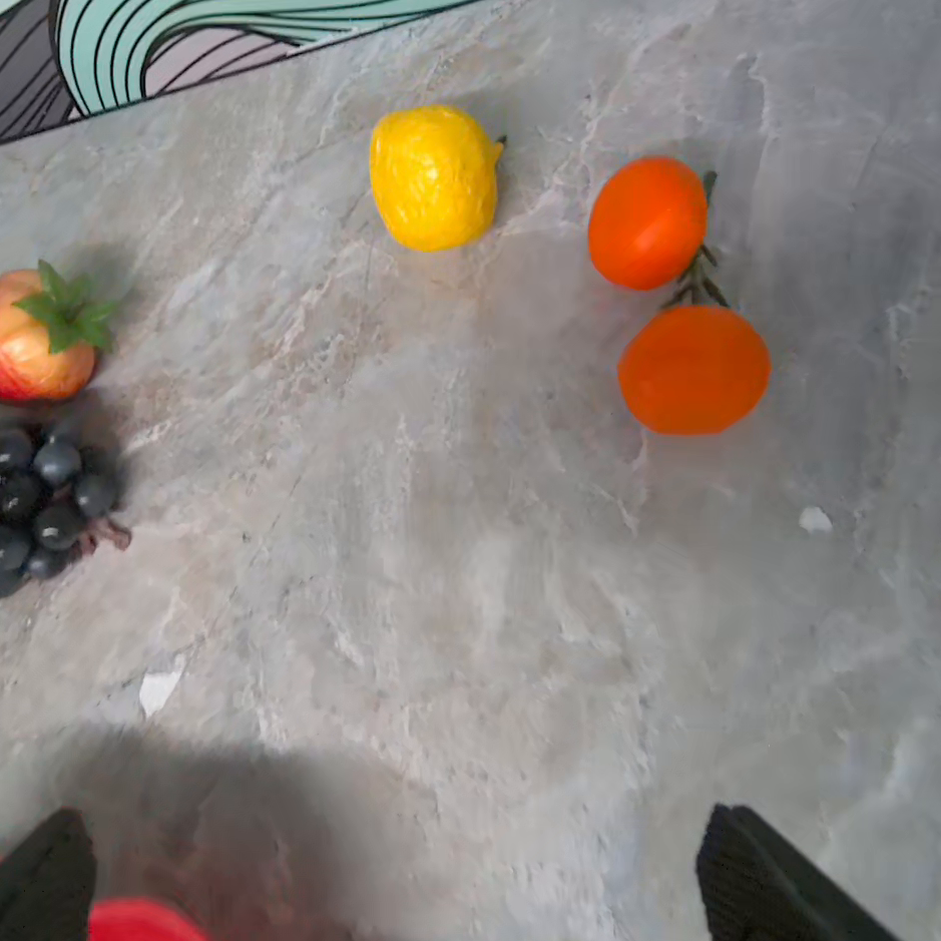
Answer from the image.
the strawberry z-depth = 30.3 centimetres
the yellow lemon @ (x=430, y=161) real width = 4.8 centimetres
